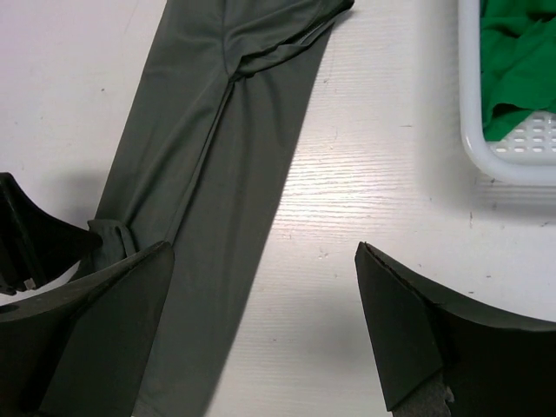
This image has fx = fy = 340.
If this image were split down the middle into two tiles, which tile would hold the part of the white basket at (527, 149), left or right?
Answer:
right
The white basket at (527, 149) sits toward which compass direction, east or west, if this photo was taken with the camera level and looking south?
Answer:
west
